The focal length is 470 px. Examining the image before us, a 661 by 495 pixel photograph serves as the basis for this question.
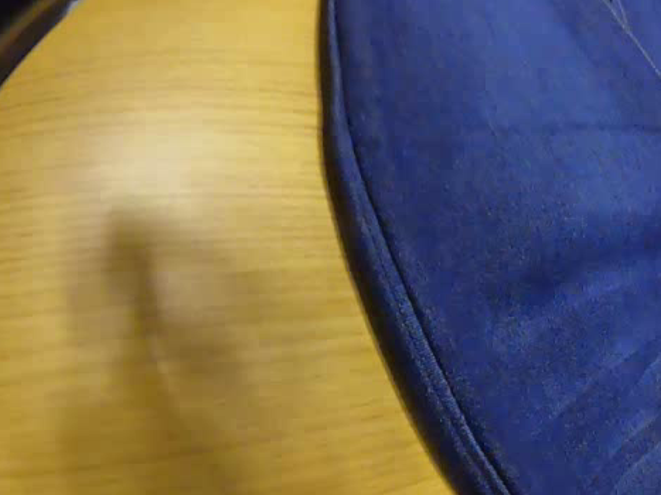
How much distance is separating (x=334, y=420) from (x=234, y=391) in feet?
0.085

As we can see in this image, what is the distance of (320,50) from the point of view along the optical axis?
0.136 m

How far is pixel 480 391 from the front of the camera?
11.2 cm

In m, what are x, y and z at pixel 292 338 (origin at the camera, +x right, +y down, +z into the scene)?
(-0.009, 0.023, 0.105)

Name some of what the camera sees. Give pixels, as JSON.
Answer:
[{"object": "wooden table", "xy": [143, 323]}]

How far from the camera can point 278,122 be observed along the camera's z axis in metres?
0.123

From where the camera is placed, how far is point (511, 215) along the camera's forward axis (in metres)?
0.134

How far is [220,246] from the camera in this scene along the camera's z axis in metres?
0.106

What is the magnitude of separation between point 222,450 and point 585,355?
0.400ft

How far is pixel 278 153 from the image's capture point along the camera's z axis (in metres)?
0.120

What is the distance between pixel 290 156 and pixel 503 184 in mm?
68

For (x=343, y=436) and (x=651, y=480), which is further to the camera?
(x=651, y=480)

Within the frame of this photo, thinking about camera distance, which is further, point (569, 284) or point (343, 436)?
point (569, 284)

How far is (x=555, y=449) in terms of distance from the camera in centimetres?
11.3

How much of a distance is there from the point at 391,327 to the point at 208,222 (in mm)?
55

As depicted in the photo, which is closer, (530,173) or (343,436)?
(343,436)

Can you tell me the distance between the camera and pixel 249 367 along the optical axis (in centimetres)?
10.0

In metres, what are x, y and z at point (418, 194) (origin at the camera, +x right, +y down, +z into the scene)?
(0.024, -0.017, 0.126)
